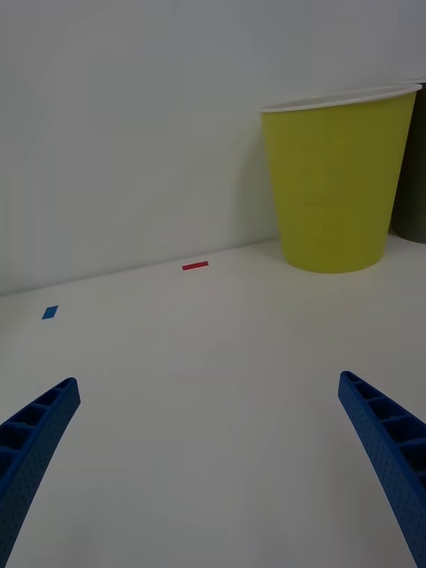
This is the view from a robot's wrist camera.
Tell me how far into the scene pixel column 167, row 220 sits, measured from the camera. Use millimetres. I'd estimate 609 mm.
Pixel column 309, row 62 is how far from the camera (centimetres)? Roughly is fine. I'd estimate 53 cm.
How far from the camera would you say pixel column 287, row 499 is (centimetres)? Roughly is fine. I'd estimate 24 cm.
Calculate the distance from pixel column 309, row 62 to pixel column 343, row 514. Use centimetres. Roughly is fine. approx 58 cm
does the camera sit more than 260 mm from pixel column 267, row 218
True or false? True
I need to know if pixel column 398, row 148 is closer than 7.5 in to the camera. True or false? False
